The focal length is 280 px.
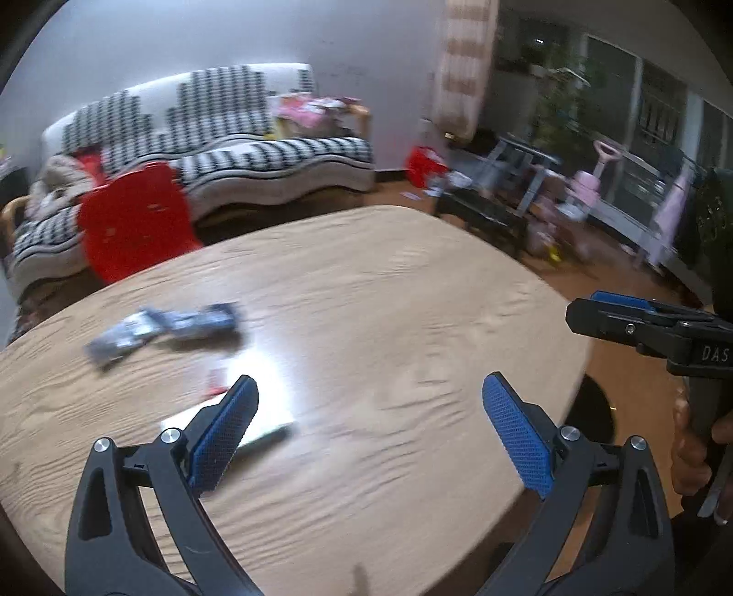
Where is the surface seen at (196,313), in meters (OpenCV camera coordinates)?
(-0.190, 0.017, 0.270)

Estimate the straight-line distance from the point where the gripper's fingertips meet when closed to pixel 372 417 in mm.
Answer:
128

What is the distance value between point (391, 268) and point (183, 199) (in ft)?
2.054

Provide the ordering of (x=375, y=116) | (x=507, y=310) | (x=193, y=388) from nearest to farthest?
(x=193, y=388)
(x=507, y=310)
(x=375, y=116)

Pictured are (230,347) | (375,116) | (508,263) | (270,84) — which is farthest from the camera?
(375,116)

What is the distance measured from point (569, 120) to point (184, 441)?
3.076m

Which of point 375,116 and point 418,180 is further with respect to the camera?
point 418,180

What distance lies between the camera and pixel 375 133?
6.183 feet

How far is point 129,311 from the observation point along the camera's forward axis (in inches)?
11.57

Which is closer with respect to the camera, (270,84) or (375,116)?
(270,84)

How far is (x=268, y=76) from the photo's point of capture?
1.098 meters

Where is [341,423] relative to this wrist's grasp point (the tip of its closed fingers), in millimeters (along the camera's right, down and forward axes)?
(-23, 75, 99)

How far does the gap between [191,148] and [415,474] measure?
58.83 inches

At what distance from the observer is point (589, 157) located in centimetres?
195.3

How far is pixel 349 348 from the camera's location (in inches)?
11.68

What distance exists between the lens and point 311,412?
0.235 metres

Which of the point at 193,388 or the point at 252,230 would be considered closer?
the point at 193,388

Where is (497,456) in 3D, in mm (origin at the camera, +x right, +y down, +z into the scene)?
(118, 144, 207)

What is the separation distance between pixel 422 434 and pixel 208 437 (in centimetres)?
20.1

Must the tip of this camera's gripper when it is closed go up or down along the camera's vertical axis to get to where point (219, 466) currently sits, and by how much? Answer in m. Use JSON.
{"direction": "down", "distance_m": 0.019}

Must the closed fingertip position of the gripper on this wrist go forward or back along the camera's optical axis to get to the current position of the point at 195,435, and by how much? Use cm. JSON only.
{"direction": "back", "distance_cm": 6.3}

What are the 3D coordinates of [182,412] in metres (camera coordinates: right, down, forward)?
(-0.177, 0.109, 0.210)

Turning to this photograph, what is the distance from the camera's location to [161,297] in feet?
1.061

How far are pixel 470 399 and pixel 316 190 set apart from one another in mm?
1000

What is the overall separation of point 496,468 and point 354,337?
0.202m

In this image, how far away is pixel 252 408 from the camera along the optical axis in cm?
10.1

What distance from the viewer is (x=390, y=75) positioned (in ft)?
5.312
